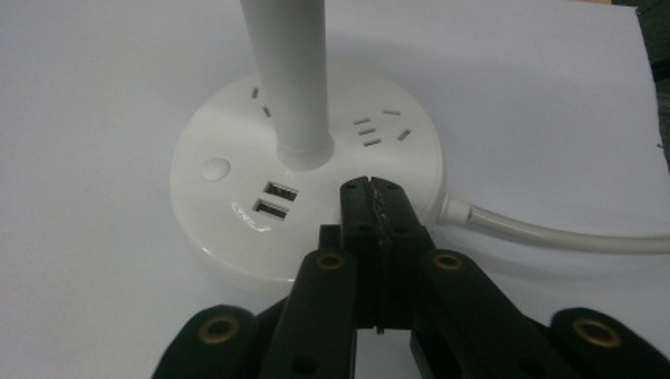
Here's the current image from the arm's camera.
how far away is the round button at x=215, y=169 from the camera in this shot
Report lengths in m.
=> 0.142
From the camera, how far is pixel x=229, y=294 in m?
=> 0.145
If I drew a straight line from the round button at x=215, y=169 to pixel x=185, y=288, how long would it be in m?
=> 0.053
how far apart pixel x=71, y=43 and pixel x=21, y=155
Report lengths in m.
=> 0.096
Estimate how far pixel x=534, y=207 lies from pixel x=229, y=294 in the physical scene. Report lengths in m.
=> 0.145
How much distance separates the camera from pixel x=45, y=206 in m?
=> 0.169
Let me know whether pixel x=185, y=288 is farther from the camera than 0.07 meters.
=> yes
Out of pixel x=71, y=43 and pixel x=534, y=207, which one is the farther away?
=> pixel x=71, y=43
